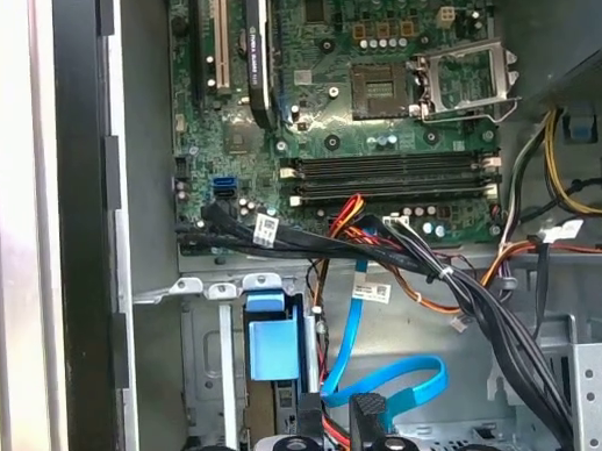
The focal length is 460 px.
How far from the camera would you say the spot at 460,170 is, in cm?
34.1 cm from the camera.
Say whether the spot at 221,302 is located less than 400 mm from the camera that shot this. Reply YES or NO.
YES
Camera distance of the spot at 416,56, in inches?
Depth: 13.8 in.
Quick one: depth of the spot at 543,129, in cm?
The camera is 33.8 cm from the spot at 543,129.
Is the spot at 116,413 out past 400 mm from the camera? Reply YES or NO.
NO
